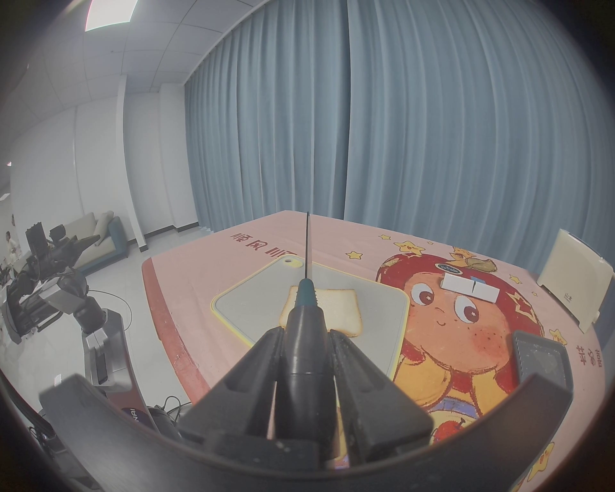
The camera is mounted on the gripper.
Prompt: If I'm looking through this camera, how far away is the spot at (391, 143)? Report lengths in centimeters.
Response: 76.9cm

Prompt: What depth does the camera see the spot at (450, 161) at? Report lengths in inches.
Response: 24.6in

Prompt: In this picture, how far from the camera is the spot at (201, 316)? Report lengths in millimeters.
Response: 202mm

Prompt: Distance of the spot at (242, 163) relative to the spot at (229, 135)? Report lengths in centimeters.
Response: 40.3cm

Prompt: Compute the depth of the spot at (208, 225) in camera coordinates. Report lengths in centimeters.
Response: 260.3cm

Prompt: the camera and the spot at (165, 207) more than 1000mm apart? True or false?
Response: true

